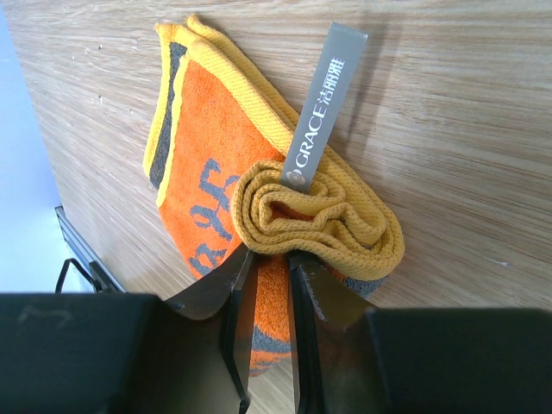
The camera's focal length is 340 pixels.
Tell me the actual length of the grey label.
5.5 centimetres
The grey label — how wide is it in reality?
1.1 centimetres
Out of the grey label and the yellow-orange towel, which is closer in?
the grey label
